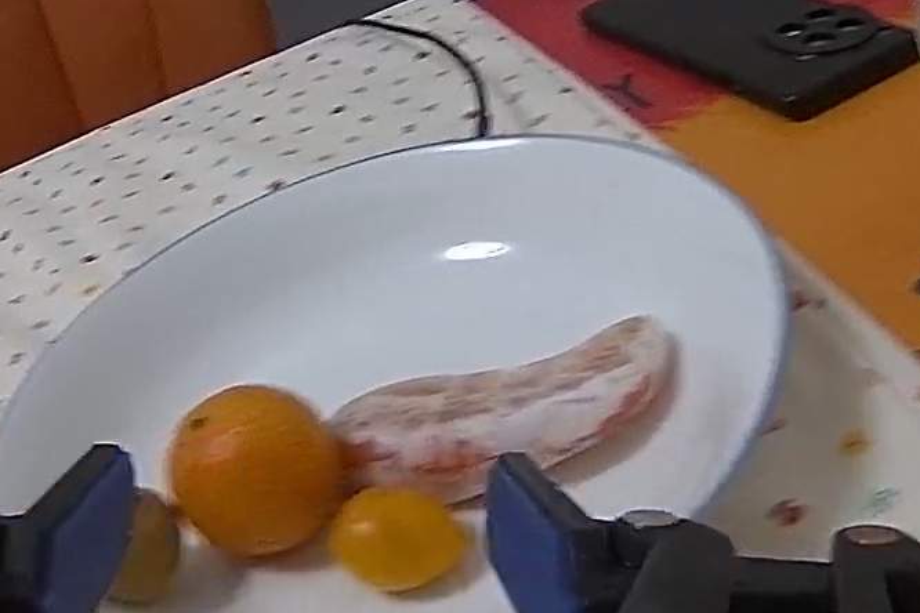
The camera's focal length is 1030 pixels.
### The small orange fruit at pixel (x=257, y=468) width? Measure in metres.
The small orange fruit at pixel (x=257, y=468): about 0.041 metres.

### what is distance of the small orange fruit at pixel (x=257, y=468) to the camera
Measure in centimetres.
Depth: 23.2 centimetres.

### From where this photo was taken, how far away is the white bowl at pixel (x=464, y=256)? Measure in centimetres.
Looks like 31.7 centimetres.

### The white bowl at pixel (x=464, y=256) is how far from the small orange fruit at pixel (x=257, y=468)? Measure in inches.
Somewhere around 4.5 inches.

